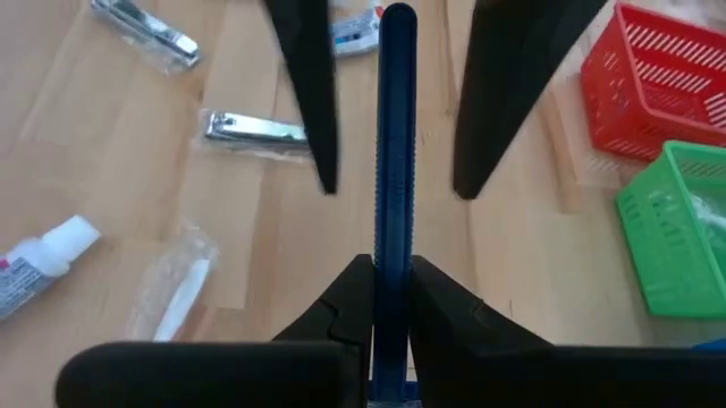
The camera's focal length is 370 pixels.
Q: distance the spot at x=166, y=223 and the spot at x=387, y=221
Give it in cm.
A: 16.1 cm
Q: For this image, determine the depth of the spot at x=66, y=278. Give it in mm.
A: 185 mm
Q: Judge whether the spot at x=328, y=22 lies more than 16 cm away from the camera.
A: No
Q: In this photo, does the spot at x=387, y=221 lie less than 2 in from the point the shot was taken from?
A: No
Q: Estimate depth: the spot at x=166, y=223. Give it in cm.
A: 20.6 cm
